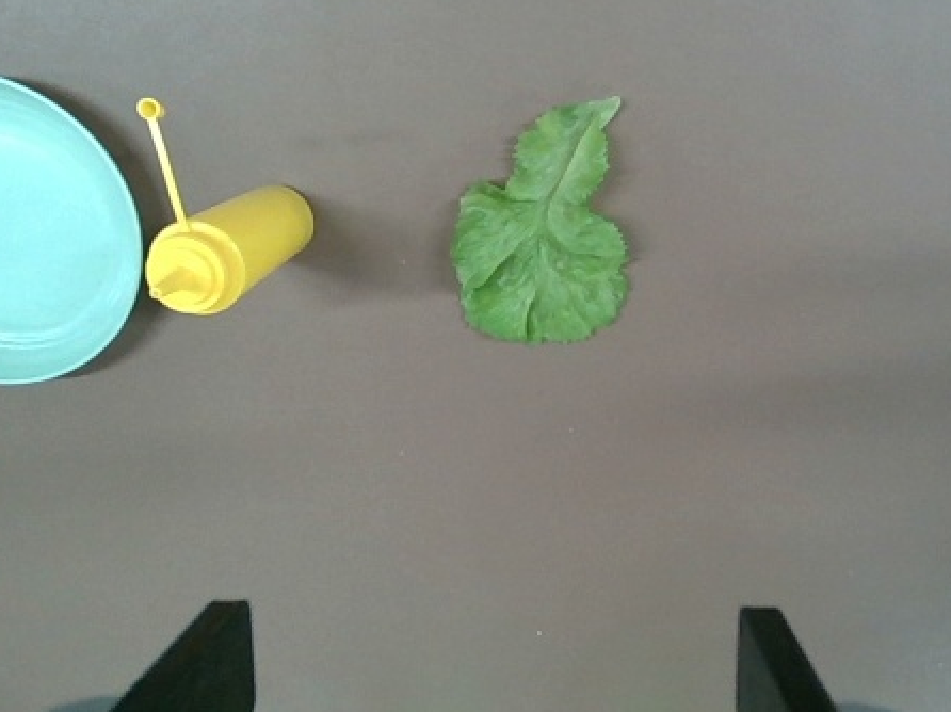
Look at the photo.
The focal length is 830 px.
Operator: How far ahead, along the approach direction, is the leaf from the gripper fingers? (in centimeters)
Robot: The leaf: 38.3 cm.
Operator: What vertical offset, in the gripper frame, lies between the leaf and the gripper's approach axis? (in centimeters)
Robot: Approximately 5.6 cm up.
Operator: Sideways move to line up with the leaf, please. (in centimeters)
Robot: 0.3 cm right.
